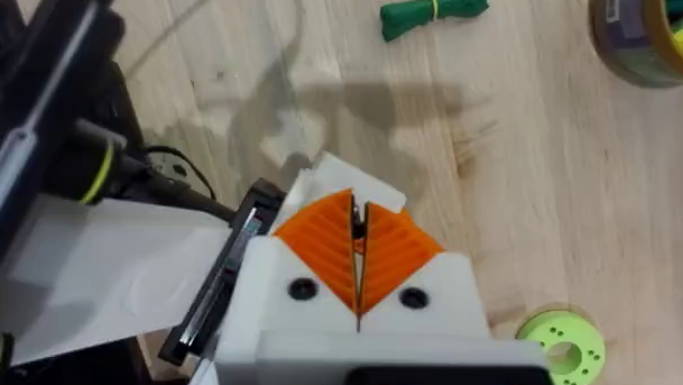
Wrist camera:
<question>What's the camera depth reading for the surface at x=330, y=73 in centimeters? Tell me briefly.</question>
<answer>It's 38.1 cm away.</answer>
<question>Estimate, in the real 3D scene, the distance from the bucket near x=651, y=34 to the table near x=522, y=181. (Unit: centimeters) Tell me briefly.</question>
<answer>It comes to 15.8 cm.</answer>
<question>How far is the green vegetable near x=442, y=10 from the surface at x=132, y=269 in centimeters? Tell me briefly.</question>
<answer>They're about 31.3 cm apart.</answer>
<question>Camera-to-table near x=522, y=181 range in centimeters? Tell me briefly.</question>
<answer>Roughly 40.2 cm from the viewpoint.</answer>
